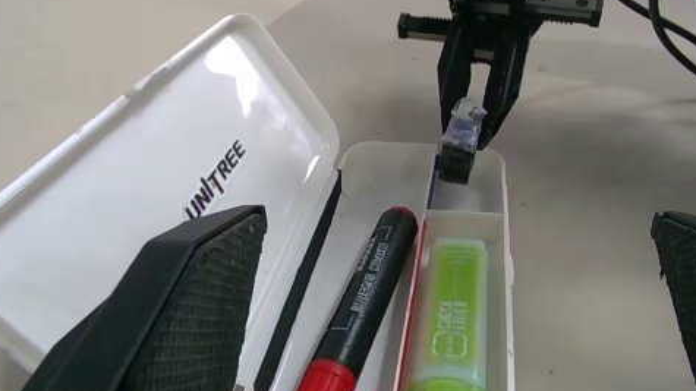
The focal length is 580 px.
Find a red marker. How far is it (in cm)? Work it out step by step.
Pixel: (327, 385)
Edge pixels: (327, 329), (370, 348)
Size in pixels = sqrt((370 - 327)^2 + (348 - 329)^2) = 47 px
Actual size ≈ 1.8 cm
Distance = focal length * actual size / size in pixels = 580 * 1.8 / 47 = 22.2 cm
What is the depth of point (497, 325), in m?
0.230
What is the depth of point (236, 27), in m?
0.273
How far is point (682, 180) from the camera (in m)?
0.321
